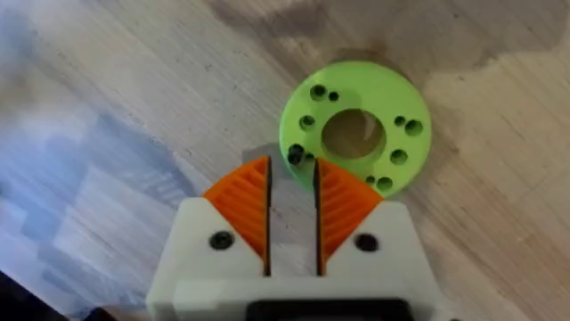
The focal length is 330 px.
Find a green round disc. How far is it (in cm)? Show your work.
Pixel: (353, 85)
Edge pixels: (281, 119), (430, 135)
Size in pixels = √((430 - 281)² + (135 - 119)²) = 150 px
Physical size ≈ 8.6 cm
Distance = focal length × physical size / size in pixels = 330 × 8.6 / 150 = 18.9 cm
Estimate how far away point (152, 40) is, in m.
0.207
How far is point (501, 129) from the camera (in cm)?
19.8
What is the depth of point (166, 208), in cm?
25.1
